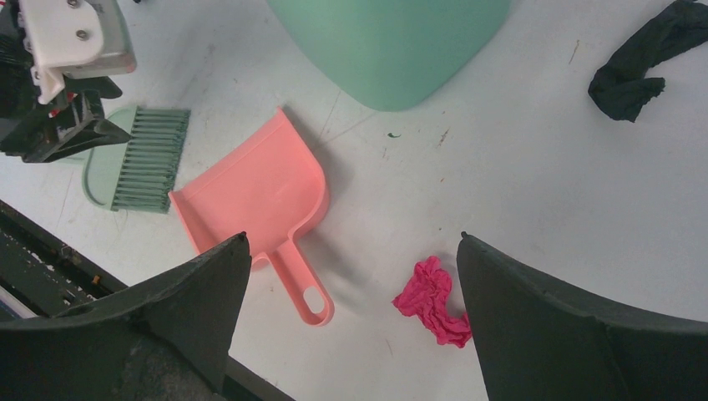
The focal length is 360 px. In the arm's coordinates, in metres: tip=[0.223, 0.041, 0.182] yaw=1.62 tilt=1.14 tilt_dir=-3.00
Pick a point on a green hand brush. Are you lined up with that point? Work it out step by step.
Green hand brush: pixel (128, 169)
Where the gripper would land if lowered straight down: (395, 266)
Gap right in the image: about -0.289 m
Gap up in the image: about 0.109 m
Image right, in the arm's axes = (cos(yaw), sin(yaw)) = (cos(1.62), sin(1.62)) = (-0.049, 0.999)
Image up, in the arm's axes = (-sin(yaw), cos(yaw)) = (-0.999, -0.049)
Move = gap right * image right + gap up * image up = -0.289 * (-0.049, 0.999) + 0.109 * (-0.999, -0.049) = (-0.095, -0.294) m
Target = tip + move = (0.223, 0.041) + (-0.095, -0.294) = (0.128, -0.253) m
Distance to move = sqrt((-0.095)^2 + (-0.294)^2) = 0.309 m
Lined up (within 0.02 m)? 0.309 >= 0.02, so no
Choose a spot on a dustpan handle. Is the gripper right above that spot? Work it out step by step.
Dustpan handle: pixel (293, 269)
Where the gripper would land if lowered straight down: (395, 266)
Gap right in the image: about -0.083 m
Gap up in the image: about -0.002 m
Image right, in the arm's axes = (cos(yaw), sin(yaw)) = (cos(1.62), sin(1.62)) = (-0.049, 0.999)
Image up, in the arm's axes = (-sin(yaw), cos(yaw)) = (-0.999, -0.049)
Move = gap right * image right + gap up * image up = -0.083 * (-0.049, 0.999) + (-0.002) * (-0.999, -0.049) = (0.006, -0.083) m
Target = tip + move = (0.223, 0.041) + (0.006, -0.083) = (0.229, -0.042) m
Distance to move = sqrt(0.006^2 + (-0.083)^2) = 0.083 m
Lined up (within 0.02 m)? 0.083 >= 0.02, so no
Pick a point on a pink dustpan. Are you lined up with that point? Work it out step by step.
Pink dustpan: pixel (259, 195)
Where the gripper would land if lowered straight down: (395, 266)
Gap right in the image: about -0.131 m
Gap up in the image: about 0.071 m
Image right, in the arm's axes = (cos(yaw), sin(yaw)) = (cos(1.62), sin(1.62)) = (-0.049, 0.999)
Image up, in the arm's axes = (-sin(yaw), cos(yaw)) = (-0.999, -0.049)
Move = gap right * image right + gap up * image up = -0.131 * (-0.049, 0.999) + 0.071 * (-0.999, -0.049) = (-0.065, -0.134) m
Target = tip + move = (0.223, 0.041) + (-0.065, -0.134) = (0.158, -0.093) m
Distance to move = sqrt((-0.065)^2 + (-0.134)^2) = 0.149 m
Lined up (within 0.02 m)? 0.149 >= 0.02, so no
